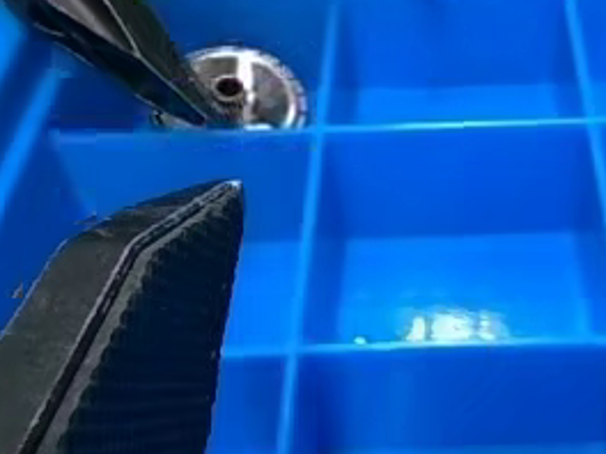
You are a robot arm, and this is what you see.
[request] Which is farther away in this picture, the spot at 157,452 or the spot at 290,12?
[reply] The spot at 290,12
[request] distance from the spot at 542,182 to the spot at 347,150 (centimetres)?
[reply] ~4.1 centimeters
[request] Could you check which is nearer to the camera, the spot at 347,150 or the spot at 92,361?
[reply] The spot at 92,361
